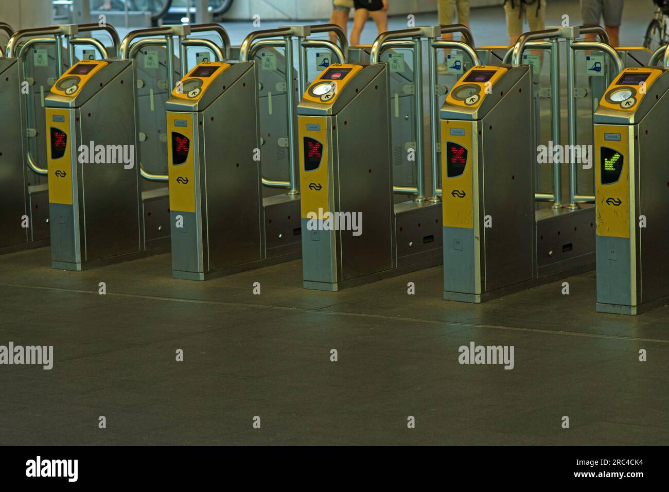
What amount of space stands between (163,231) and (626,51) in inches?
125

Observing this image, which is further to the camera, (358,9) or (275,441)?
(358,9)

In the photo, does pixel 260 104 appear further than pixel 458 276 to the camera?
Yes

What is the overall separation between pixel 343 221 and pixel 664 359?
7.08 ft

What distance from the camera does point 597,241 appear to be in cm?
587

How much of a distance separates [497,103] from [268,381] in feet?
6.82

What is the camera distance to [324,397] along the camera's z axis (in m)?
4.67

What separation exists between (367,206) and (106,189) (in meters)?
1.76

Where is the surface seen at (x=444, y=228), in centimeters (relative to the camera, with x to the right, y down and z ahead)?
(59, -9, 624)

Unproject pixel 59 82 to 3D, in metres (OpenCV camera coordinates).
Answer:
(-1.69, -1.01, 7.17)

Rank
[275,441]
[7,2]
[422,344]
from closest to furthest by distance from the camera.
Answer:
[275,441]
[422,344]
[7,2]

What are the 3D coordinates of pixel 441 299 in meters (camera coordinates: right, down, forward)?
(0.58, 0.29, 6.32)

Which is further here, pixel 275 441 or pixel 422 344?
pixel 422 344

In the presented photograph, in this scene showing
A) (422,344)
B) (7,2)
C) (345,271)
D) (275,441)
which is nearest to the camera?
(275,441)

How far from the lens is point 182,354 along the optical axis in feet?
17.5

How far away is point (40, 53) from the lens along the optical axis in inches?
328

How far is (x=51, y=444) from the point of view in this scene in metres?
4.17

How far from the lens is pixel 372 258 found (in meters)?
6.80

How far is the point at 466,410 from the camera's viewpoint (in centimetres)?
444

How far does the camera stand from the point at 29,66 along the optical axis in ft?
27.3

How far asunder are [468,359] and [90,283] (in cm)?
271

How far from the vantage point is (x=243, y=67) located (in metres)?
6.91

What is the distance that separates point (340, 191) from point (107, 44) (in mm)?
10817
